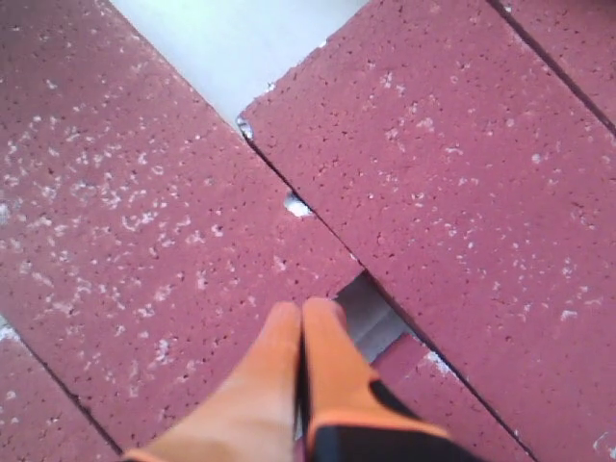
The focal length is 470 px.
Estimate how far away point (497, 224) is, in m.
0.199
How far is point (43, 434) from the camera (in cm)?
18.9
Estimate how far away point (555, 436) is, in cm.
19.3
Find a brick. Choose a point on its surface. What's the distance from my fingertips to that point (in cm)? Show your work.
Where the fingertips would meet: at (304, 335), depth ≈ 12.0 cm
Brick: at (426, 134), depth ≈ 20.2 cm
Forward = object depth − fingertip depth = 20.2 − 12.0 = 8.2 cm
Right of the fingertips ≈ 5.2 cm
Down from the fingertips ≈ -6.4 cm
Distance = √(forward² + right² + down²) = √(8.2² + 5.2² + (-6.4)²) = 11.6 cm
